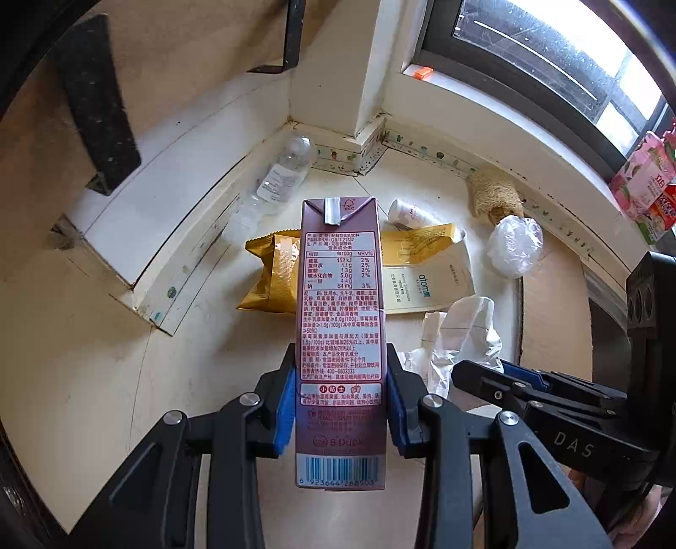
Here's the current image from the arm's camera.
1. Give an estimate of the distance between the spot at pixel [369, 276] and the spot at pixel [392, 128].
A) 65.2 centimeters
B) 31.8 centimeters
B
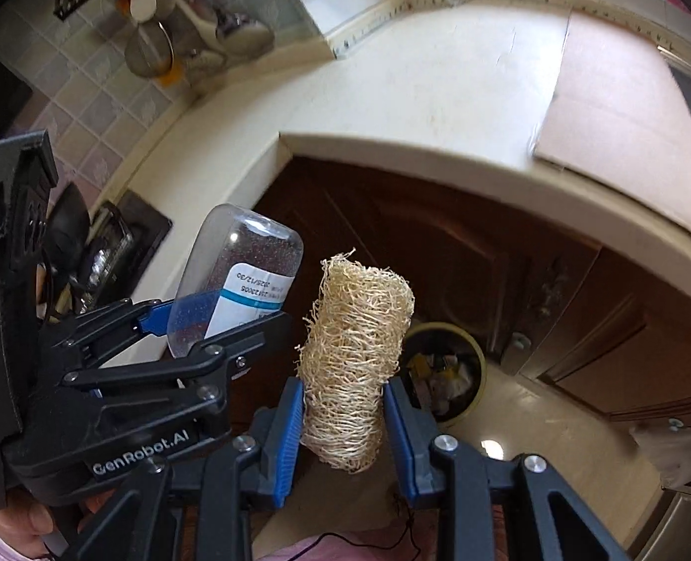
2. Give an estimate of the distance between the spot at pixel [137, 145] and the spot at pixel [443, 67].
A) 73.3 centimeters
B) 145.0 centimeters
A
